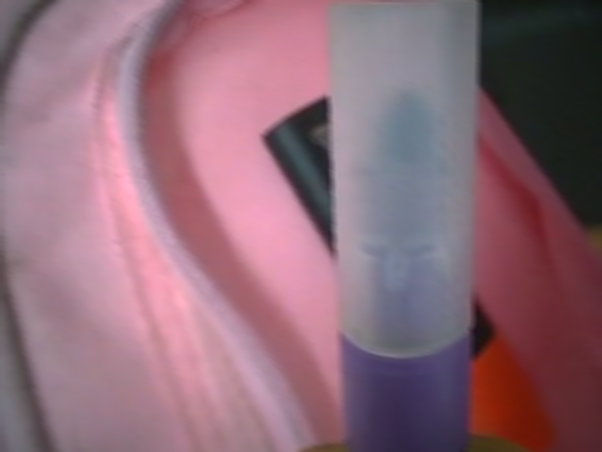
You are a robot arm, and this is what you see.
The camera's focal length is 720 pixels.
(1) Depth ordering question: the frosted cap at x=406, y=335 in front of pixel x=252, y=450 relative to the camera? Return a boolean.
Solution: true
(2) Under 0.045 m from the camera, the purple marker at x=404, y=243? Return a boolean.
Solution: false
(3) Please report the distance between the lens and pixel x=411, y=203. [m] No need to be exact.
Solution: approx. 0.07 m
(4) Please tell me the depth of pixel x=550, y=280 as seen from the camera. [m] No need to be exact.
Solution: approx. 0.18 m
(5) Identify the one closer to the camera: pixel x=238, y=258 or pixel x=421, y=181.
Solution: pixel x=421, y=181
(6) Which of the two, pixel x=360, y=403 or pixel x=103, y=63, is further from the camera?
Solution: pixel x=103, y=63
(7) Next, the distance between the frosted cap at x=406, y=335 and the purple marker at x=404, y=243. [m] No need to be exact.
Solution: approx. 0.01 m
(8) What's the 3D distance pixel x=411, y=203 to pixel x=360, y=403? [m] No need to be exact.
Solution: approx. 0.02 m
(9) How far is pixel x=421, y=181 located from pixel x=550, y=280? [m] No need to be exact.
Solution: approx. 0.13 m
